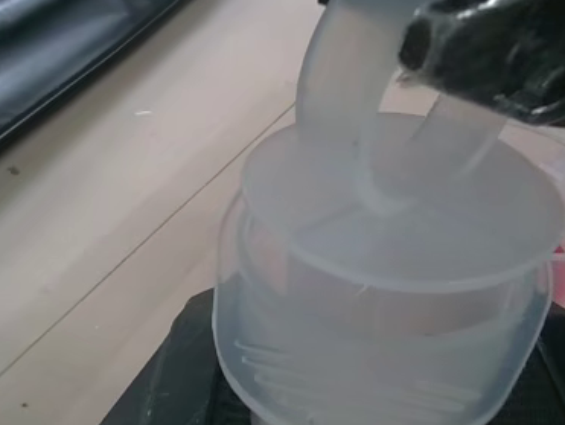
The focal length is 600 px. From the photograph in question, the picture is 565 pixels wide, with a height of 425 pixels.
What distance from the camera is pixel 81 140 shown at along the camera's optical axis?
0.376 meters

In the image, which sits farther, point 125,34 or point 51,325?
point 125,34

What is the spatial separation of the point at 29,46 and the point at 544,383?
416 millimetres

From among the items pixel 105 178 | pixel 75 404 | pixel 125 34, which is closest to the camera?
pixel 75 404

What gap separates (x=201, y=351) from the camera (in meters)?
0.072

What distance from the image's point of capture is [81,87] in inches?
16.45

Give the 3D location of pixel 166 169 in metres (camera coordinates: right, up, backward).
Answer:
(-0.067, 0.024, -0.364)

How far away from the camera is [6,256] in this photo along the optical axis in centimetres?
30.2

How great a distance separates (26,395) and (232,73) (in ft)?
0.908

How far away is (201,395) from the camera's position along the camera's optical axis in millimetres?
65

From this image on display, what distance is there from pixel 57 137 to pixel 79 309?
13.6cm

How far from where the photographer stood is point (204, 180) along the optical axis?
14.21 inches

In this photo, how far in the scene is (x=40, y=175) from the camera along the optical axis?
1.145ft

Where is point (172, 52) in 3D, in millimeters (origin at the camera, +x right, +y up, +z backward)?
(-80, 117, -463)

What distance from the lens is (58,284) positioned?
29.2 centimetres

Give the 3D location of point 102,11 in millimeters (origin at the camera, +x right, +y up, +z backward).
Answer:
(-129, 144, -457)

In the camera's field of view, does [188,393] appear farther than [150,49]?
No

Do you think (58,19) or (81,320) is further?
(58,19)

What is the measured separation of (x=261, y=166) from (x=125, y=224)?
27.1 centimetres

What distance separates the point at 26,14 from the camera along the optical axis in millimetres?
432

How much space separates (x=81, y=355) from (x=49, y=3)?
0.934 feet

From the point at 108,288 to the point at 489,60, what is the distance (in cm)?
25.9

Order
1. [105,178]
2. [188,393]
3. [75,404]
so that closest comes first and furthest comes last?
[188,393], [75,404], [105,178]
